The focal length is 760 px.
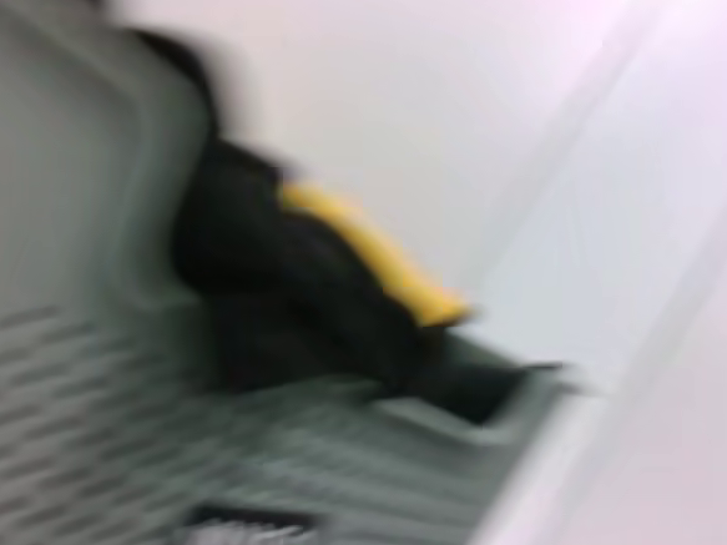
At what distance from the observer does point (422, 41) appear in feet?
1.61

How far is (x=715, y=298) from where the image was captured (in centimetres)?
70.3

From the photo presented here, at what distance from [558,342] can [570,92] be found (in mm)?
220

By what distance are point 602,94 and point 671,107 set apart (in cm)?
8.7

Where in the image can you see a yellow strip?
(375, 261)

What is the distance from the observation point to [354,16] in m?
0.46

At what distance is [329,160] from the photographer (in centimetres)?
48.5

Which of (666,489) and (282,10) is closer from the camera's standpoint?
(282,10)

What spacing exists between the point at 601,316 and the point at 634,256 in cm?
6.1

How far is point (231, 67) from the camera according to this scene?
42.7 centimetres

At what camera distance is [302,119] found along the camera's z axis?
0.46m

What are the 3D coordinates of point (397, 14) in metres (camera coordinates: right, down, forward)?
(0.021, -0.161, 0.474)

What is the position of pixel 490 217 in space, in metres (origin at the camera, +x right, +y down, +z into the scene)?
(0.098, -0.042, 0.585)

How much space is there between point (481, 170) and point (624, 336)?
0.845ft

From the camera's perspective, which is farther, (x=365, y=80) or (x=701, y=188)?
(x=701, y=188)

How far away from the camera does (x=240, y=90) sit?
0.43 m

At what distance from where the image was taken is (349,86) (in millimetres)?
474

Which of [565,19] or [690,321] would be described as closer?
[565,19]
